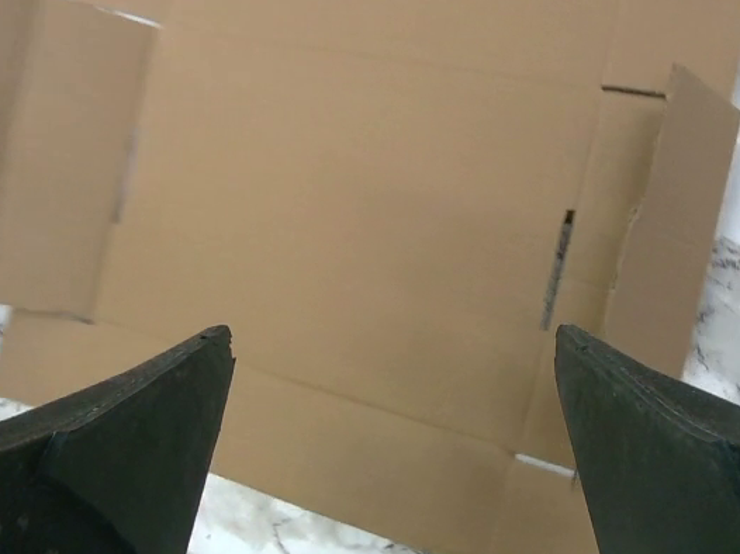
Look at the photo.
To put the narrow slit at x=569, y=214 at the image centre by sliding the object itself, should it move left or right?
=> Left
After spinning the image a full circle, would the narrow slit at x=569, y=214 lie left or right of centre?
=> Right
